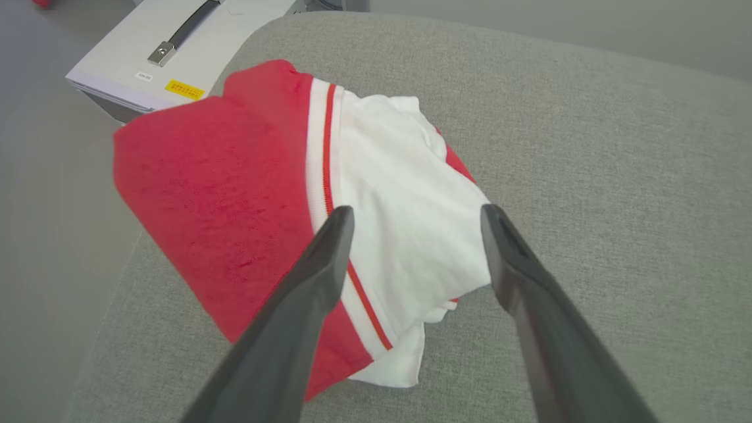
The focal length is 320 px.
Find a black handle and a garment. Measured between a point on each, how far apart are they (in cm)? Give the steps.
Black handle: pixel (591, 406), depth ~ 5.1 cm
Garment: pixel (239, 166), depth ~ 13.5 cm
Offset in the image plane ~ 11.0 cm
Depth offset = 13.5 - 5.1 = 8.4 cm
Straight-line distance = sqrt(offset in the image plane**2 + depth offset**2) = sqrt(11.0**2 + 8.4**2) = 13.8 cm
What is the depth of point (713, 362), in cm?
18.8
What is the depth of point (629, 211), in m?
0.23
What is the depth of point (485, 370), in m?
0.18
